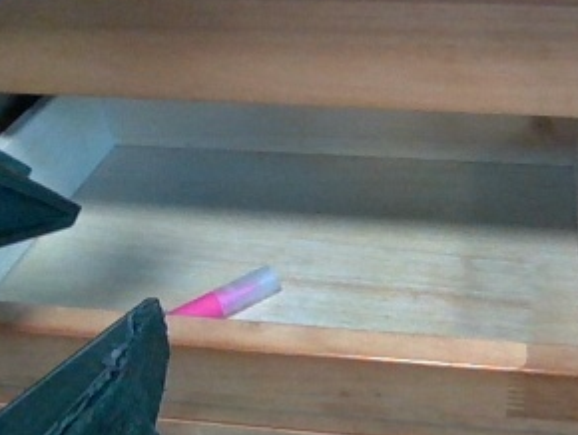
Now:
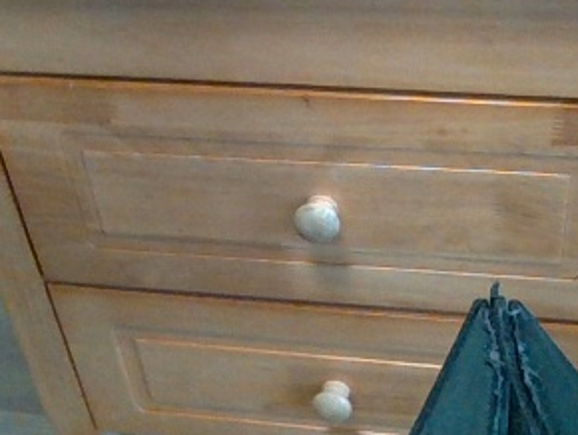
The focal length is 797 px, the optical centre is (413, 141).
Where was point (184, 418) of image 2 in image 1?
hidden
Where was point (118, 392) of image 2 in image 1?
hidden
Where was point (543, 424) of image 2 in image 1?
on the gripper
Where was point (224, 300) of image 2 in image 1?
hidden
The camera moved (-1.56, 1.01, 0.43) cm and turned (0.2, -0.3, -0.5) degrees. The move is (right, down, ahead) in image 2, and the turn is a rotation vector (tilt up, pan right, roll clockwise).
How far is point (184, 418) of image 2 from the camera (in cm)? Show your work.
In image 1: hidden, so can't triangulate
Depth ≈ 56.5 cm
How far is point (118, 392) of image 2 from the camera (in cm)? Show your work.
In image 1: hidden, so can't triangulate
Depth ≈ 56.0 cm
